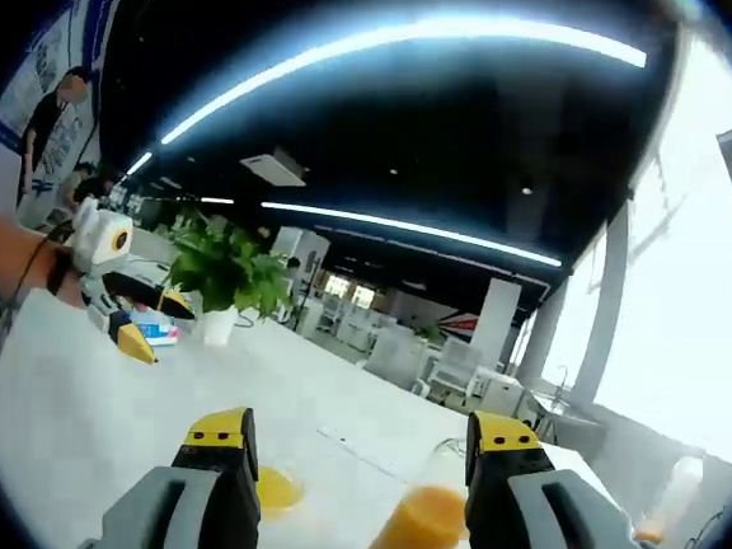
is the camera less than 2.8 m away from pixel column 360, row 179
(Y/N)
N

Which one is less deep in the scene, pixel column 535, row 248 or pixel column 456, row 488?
pixel column 456, row 488

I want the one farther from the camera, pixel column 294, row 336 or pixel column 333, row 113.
pixel column 333, row 113

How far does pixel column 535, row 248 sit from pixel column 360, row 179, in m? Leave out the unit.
2.82

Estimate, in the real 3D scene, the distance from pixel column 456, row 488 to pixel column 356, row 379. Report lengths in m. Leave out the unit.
0.78

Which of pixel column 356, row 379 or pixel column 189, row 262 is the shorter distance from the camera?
pixel column 189, row 262

